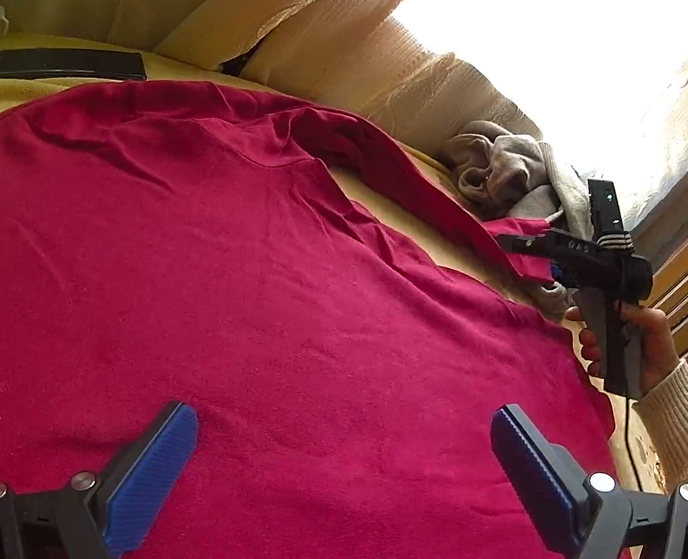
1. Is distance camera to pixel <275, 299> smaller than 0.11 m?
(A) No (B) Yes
(A) No
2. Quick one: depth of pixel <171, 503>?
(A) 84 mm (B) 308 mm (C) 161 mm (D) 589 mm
(A) 84 mm
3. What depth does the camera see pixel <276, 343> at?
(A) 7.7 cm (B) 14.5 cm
(B) 14.5 cm
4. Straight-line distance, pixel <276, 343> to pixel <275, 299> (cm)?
2.3 cm
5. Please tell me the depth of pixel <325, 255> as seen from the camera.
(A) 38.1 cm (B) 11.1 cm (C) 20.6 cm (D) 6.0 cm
(C) 20.6 cm
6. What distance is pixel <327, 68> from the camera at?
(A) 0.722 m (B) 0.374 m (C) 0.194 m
(B) 0.374 m
